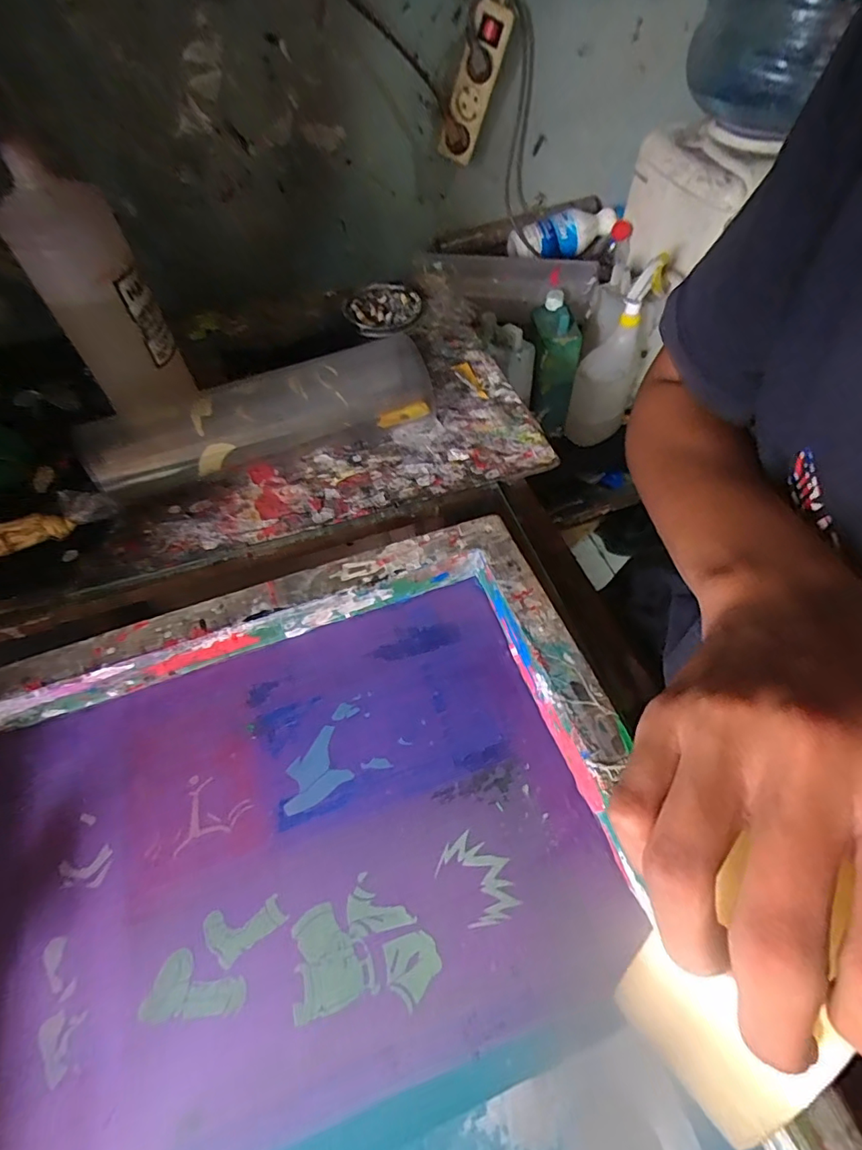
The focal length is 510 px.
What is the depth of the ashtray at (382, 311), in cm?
64.4
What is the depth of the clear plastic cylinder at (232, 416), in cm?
49.4
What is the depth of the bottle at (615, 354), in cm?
82.4
